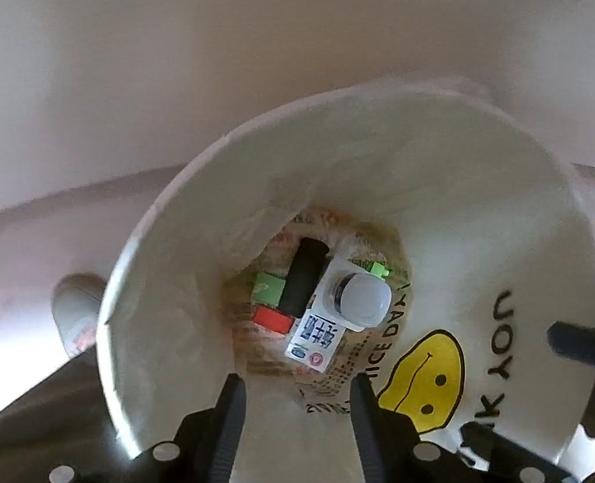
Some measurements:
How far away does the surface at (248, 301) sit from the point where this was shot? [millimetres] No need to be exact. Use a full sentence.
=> Relative to the camera, the surface at (248, 301) sits at a depth of 368 millimetres.
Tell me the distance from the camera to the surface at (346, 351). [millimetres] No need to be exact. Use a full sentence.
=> Measured from the camera, the surface at (346, 351) is 372 millimetres away.
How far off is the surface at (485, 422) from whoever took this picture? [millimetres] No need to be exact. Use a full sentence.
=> Seen from the camera, the surface at (485, 422) lies at a depth of 207 millimetres.
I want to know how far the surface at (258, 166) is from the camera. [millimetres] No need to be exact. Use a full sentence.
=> The surface at (258, 166) lies at roughly 142 millimetres from the camera.
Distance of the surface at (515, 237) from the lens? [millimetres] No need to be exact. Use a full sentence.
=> From where the picture was taken, the surface at (515, 237) is about 199 millimetres away.
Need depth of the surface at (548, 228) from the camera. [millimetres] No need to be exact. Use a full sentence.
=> Looking through the camera, the surface at (548, 228) is about 169 millimetres away.
